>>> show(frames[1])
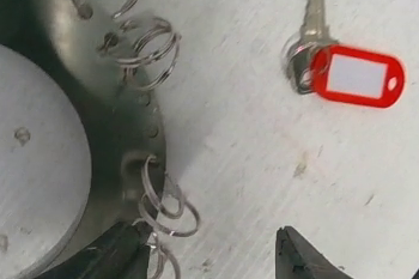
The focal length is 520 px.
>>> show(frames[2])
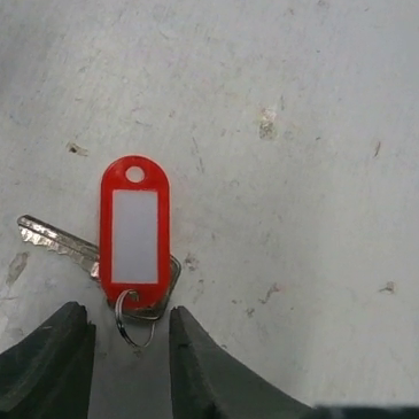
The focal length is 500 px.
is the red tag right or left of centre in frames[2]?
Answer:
left
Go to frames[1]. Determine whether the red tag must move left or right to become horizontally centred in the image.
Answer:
left
